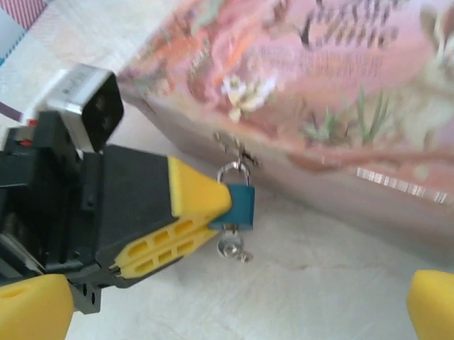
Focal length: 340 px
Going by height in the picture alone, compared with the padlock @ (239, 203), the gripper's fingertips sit lower.
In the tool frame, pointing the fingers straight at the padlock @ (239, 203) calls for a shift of 0.1 centimetres to the right and 2.8 centimetres down.
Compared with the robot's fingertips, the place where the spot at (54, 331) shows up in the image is lower.
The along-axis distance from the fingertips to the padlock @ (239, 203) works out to 8.7 centimetres.
